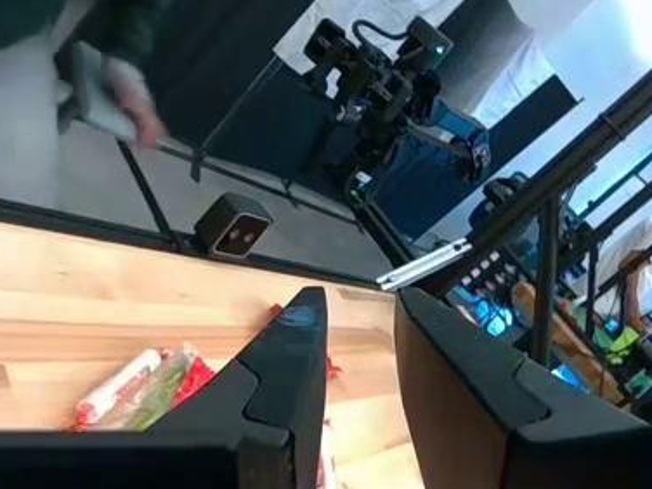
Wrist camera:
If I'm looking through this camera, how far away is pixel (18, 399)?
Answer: 25.0 centimeters
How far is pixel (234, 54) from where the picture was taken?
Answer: 166.8 centimeters
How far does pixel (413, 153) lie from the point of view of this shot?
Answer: 101.8 centimeters
